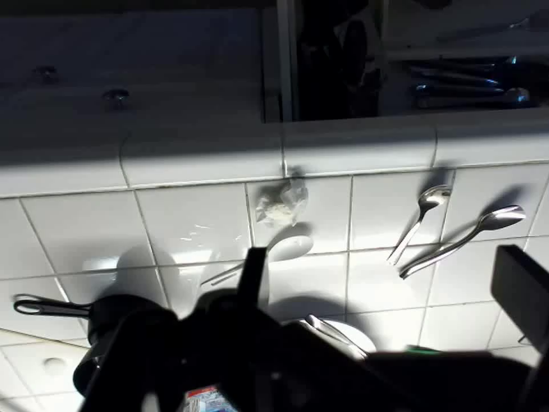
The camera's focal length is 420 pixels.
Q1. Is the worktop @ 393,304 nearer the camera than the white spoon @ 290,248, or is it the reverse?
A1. white spoon

